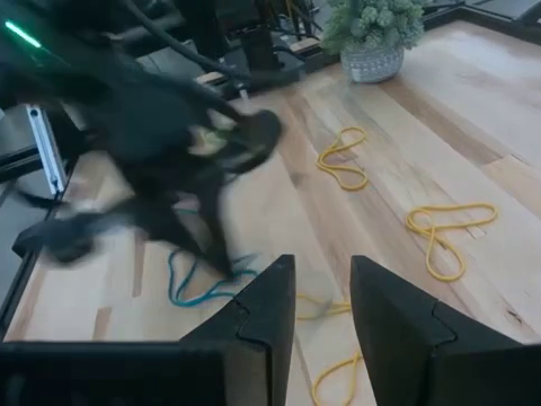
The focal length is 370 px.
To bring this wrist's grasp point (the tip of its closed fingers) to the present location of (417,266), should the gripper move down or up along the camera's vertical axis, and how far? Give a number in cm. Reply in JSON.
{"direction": "down", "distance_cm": 3.2}

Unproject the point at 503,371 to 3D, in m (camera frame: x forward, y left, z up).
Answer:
(0.041, -0.028, -0.020)

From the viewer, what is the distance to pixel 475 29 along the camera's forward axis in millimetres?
595

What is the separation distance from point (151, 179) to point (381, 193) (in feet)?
0.749

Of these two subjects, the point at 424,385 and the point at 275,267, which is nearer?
the point at 424,385

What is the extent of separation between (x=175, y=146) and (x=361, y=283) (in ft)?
0.575

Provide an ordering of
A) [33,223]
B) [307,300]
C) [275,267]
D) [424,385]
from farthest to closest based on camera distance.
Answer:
1. [33,223]
2. [307,300]
3. [275,267]
4. [424,385]

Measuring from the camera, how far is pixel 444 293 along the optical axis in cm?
26.8

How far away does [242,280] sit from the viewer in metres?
0.336

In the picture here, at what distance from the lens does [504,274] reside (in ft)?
0.870

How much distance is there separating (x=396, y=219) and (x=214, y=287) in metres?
0.179

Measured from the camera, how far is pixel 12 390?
0.038 meters

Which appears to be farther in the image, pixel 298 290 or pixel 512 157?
pixel 512 157

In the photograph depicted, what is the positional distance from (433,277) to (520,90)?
30.5 centimetres

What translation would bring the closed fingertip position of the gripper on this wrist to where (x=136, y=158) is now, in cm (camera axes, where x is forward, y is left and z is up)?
(12.7, 10.0, 4.7)

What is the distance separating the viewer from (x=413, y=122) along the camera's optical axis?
0.448 metres

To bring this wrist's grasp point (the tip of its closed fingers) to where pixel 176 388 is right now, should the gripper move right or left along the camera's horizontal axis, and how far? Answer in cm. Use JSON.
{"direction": "left", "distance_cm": 2.6}

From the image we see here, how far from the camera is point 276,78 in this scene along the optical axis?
63.5 cm

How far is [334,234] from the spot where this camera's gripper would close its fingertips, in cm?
24.1

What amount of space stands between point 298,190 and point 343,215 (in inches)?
2.79

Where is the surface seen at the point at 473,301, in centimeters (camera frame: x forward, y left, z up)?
(25.7, -14.7, -7.1)

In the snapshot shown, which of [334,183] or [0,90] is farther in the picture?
[334,183]

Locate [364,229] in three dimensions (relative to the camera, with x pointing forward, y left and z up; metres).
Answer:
(0.339, -0.088, -0.025)

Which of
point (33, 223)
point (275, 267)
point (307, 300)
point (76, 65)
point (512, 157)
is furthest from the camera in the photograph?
point (33, 223)

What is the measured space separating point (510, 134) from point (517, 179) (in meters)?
0.075

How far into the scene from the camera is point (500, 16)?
1.856 ft

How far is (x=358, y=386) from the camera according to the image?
238 millimetres
